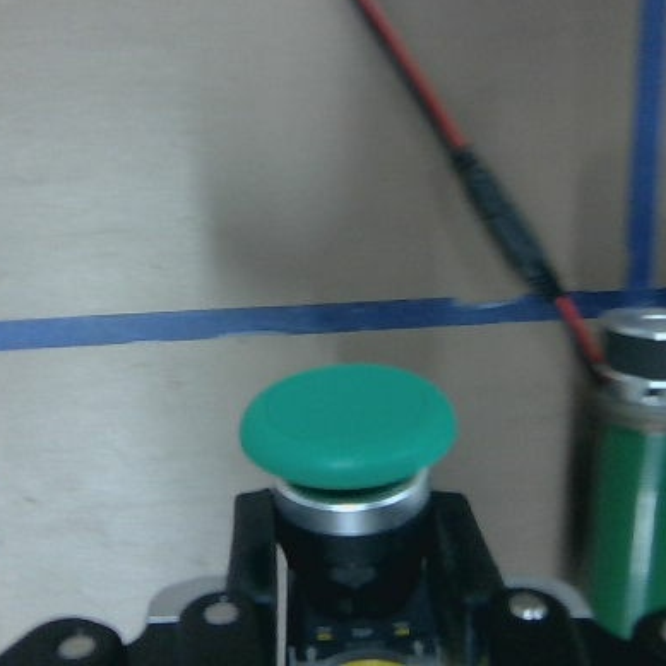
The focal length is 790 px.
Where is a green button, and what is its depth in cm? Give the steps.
Position in the image: (353, 425)
Endpoints: (242, 427), (454, 427)
Size in the image = 454 - 242 = 212 px
True size ≈ 4.0 cm
Depth = focal length * true size / size in the image = 790 * 4.0 / 212 = 14.9 cm
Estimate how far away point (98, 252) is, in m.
0.26
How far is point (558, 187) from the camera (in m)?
0.27
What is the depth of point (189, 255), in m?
0.27
